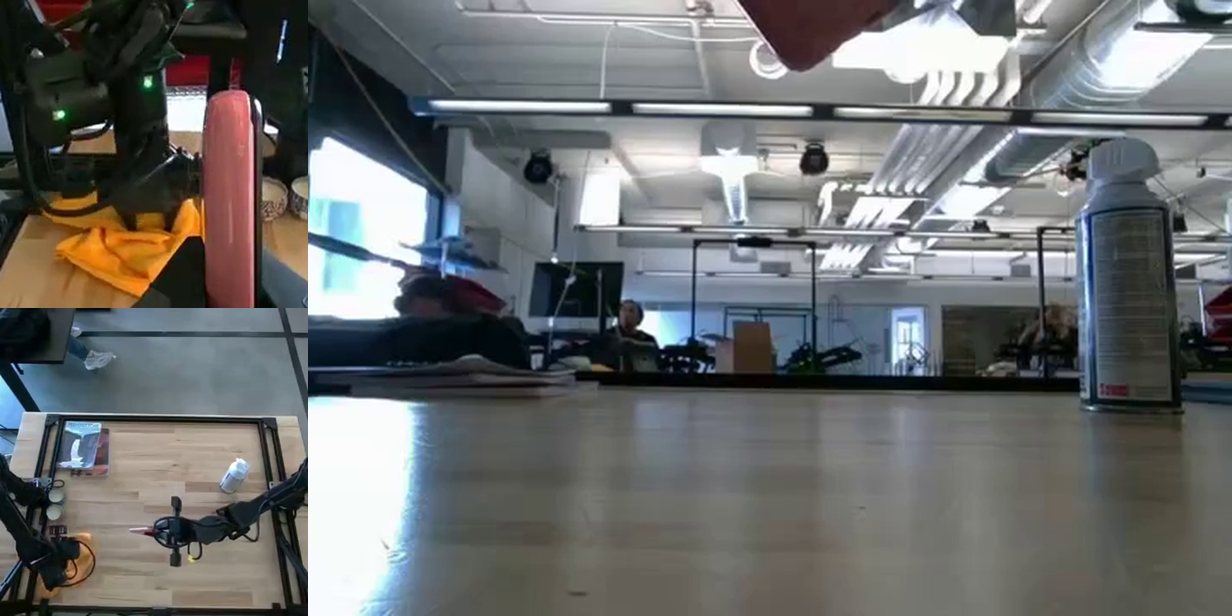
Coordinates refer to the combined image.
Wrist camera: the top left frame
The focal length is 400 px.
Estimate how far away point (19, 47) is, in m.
0.423
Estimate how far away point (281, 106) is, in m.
0.503
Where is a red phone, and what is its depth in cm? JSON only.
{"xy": [229, 201], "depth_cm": 7.5}
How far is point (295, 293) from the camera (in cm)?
7.3
